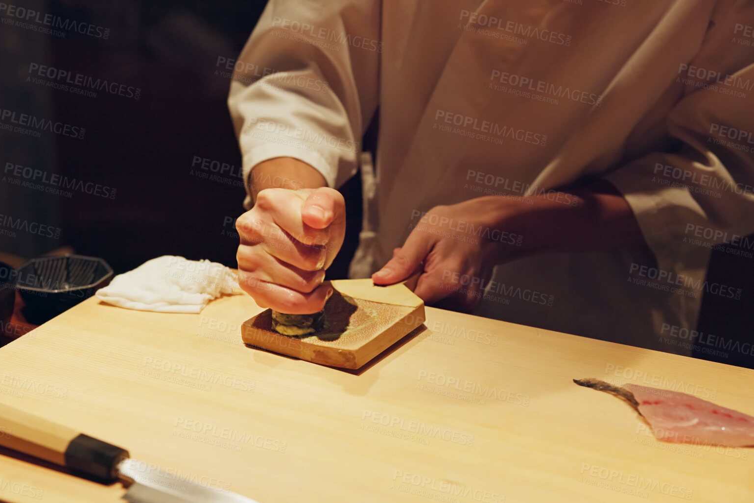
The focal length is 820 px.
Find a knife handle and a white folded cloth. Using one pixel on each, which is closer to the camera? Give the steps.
Knife handle: at (23, 431), depth ≈ 54.5 cm
White folded cloth: at (170, 285), depth ≈ 76.3 cm
Depths: 54.5 < 76.3
Answer: knife handle
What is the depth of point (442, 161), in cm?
94.6
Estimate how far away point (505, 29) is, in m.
0.856
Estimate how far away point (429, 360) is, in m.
0.696
